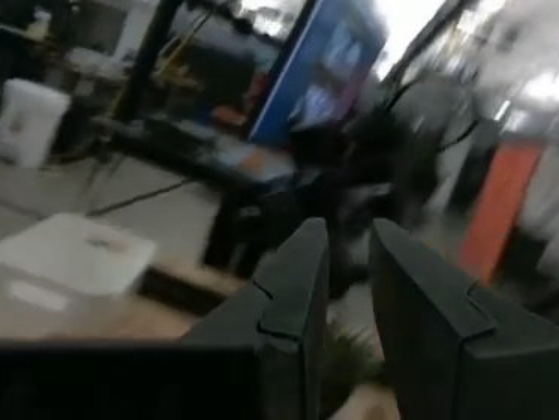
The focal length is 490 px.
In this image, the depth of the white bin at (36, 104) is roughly 3.54m.
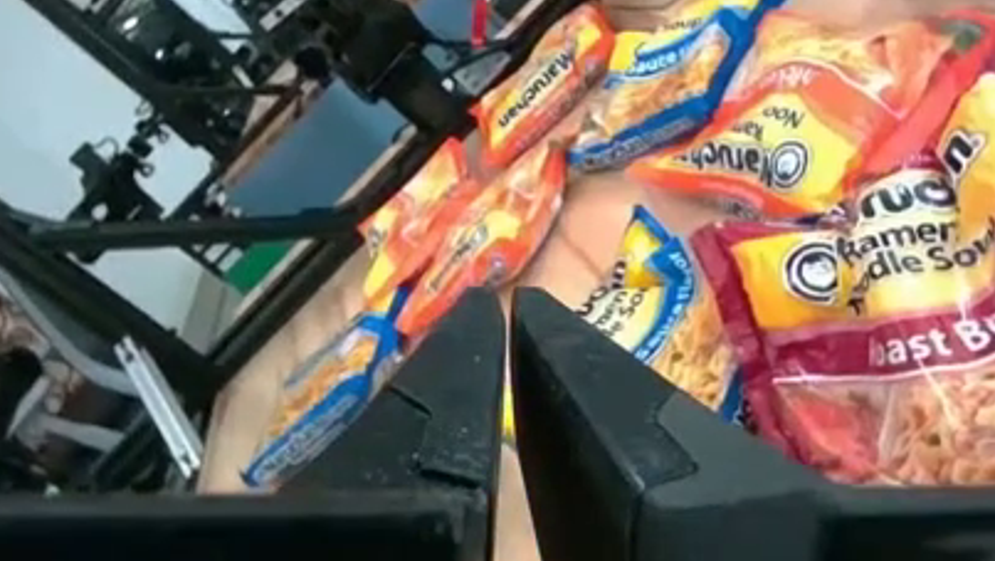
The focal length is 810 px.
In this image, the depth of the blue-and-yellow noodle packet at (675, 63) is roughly 0.46m.
